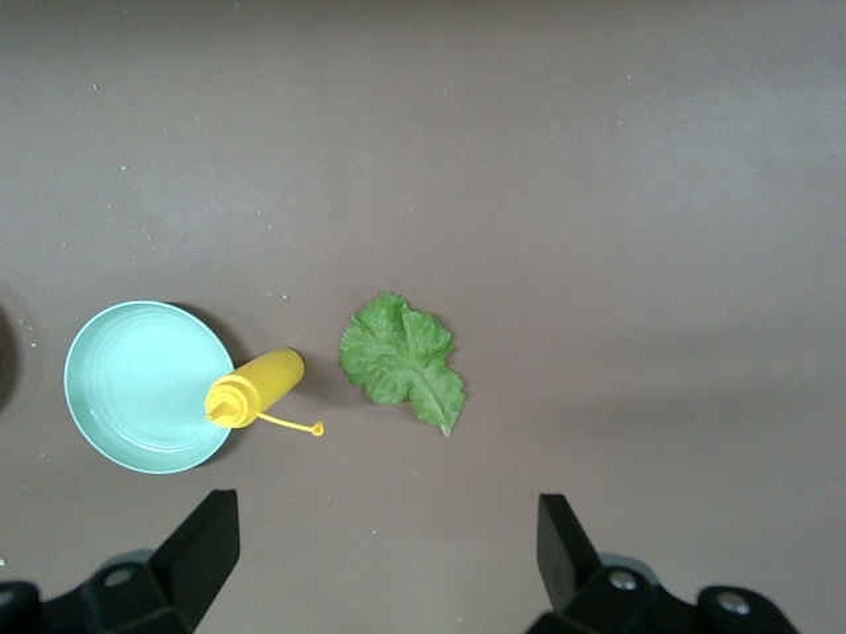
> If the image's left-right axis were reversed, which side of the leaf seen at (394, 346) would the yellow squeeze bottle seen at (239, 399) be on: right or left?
right
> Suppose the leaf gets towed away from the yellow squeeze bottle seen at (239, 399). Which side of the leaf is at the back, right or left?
left
